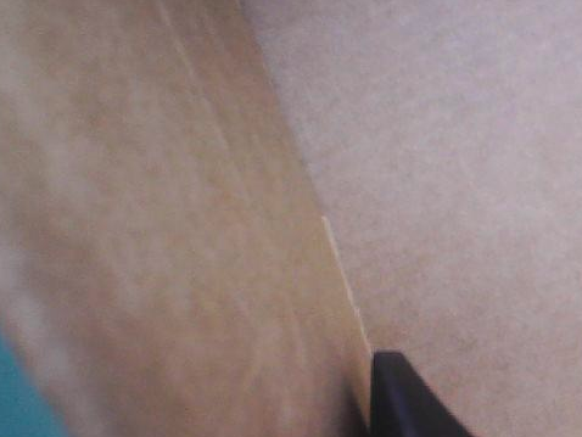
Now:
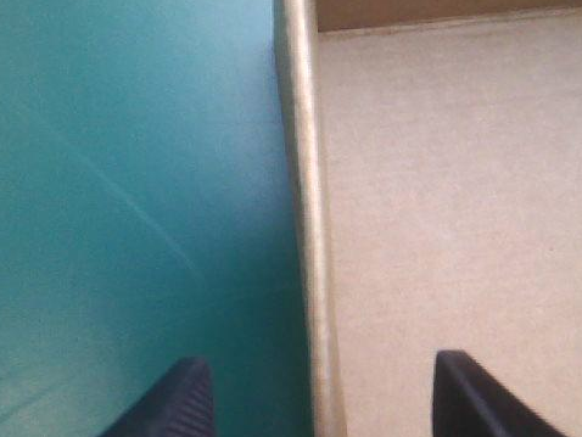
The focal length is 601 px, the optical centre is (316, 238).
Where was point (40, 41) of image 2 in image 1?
out of view
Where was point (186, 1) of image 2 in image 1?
out of view
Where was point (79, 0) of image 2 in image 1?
out of view
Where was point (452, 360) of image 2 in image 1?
on the gripper
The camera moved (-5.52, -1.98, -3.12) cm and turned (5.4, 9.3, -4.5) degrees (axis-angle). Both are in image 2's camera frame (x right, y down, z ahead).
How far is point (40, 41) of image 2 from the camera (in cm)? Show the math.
Match in image 1: out of view, so can't triangulate
Estimated depth ≈ 22.3 cm
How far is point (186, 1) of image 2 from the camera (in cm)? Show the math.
Match in image 1: out of view, so can't triangulate
Estimated depth ≈ 22.5 cm
